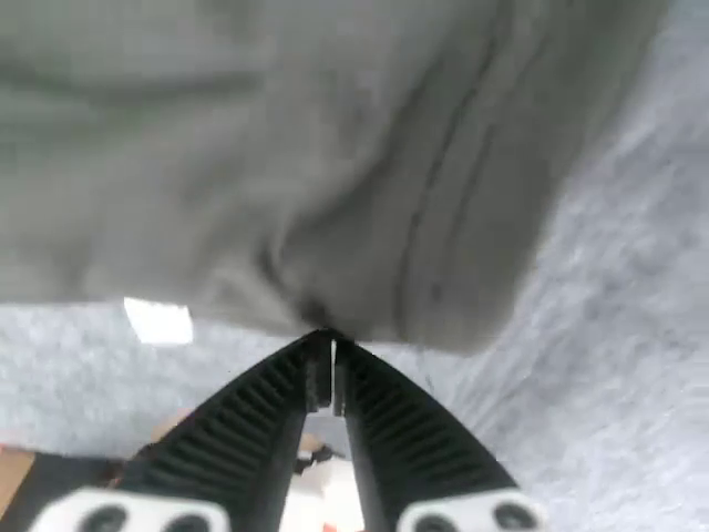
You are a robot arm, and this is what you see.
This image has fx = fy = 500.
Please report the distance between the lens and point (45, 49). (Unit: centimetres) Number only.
12.0
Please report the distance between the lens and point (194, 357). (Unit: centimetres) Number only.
20.7
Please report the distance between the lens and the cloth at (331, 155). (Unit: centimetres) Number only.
12.9
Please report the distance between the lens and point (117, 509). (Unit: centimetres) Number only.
7.2
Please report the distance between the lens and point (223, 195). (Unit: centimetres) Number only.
14.1
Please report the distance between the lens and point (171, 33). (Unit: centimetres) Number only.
11.3
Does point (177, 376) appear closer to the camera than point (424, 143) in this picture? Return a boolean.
False
